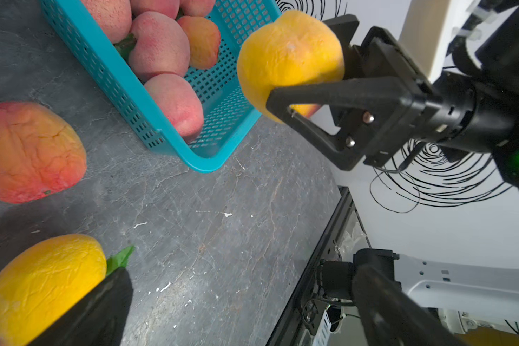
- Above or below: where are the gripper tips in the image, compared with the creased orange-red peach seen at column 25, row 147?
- Below.
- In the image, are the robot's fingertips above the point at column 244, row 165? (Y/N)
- N.
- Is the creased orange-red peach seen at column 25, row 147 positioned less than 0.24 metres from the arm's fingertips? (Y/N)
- Y.
